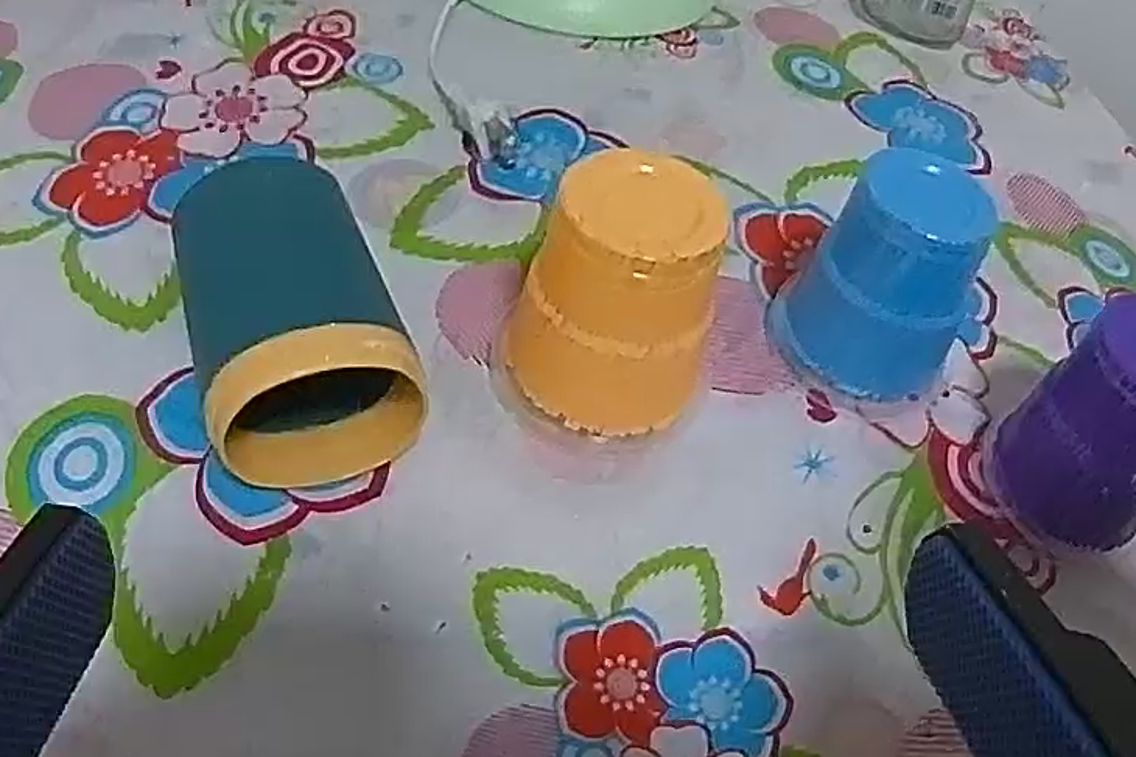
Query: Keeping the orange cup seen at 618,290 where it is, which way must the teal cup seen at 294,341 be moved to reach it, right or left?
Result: Right.
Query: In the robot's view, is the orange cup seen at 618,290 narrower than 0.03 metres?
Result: No.
